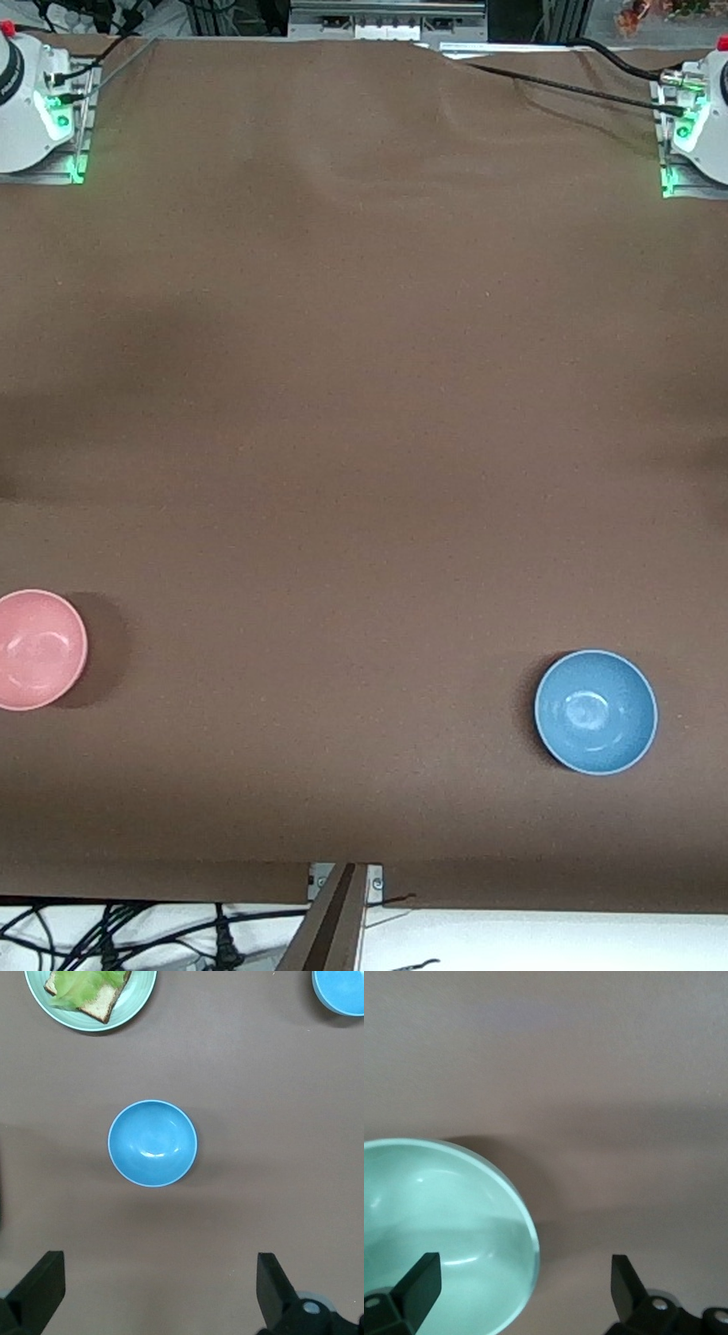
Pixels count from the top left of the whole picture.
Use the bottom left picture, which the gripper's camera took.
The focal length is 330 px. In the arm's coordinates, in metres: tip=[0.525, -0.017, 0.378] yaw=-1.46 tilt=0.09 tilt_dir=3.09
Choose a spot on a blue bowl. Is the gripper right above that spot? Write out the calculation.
Blue bowl: pixel (152, 1144)
Spot straight below the gripper: (179, 1135)
Gap right in the picture ≈ -0.044 m
Gap up in the picture ≈ -0.015 m
Picture right, in the arm's axes = (cos(yaw), sin(yaw)) = (cos(-1.46), sin(-1.46)) = (0.111, -0.994)
Picture up, in the arm's axes = (-sin(yaw), cos(yaw)) = (0.994, 0.111)
Move = gap right × picture right + gap up × picture up = -0.044 × (0.111, -0.994) + (-0.015) × (0.994, 0.111) = (-0.020, 0.042) m
Goal = tip + move = (0.525, -0.017) + (-0.020, 0.042) = (0.505, 0.025) m
Length of the move = √((-0.020)² + 0.042²) = 0.047 m
Lined up (within 0.02 m)? 0.047 ≥ 0.02, so no
